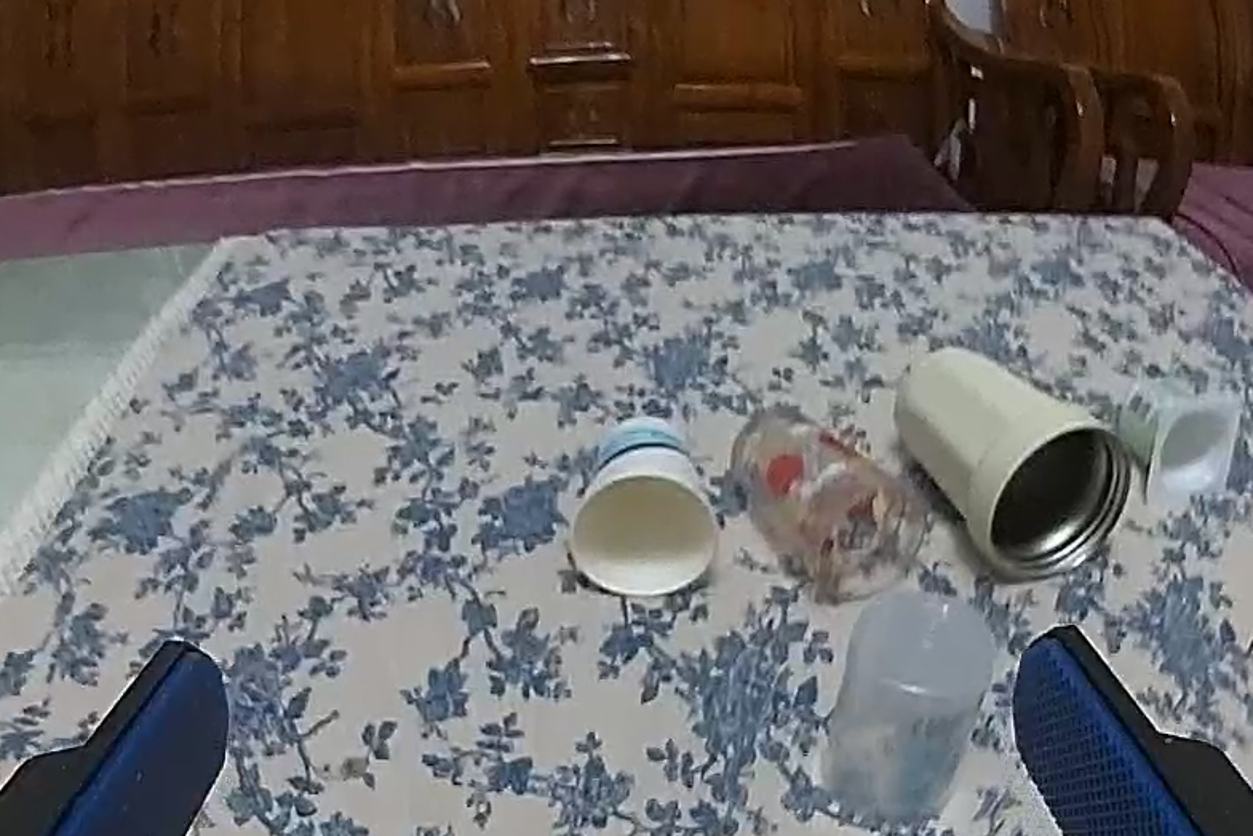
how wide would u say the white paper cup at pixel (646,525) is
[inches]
2.6 inches wide.
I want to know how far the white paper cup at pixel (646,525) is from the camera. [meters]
Close to 0.473 meters.
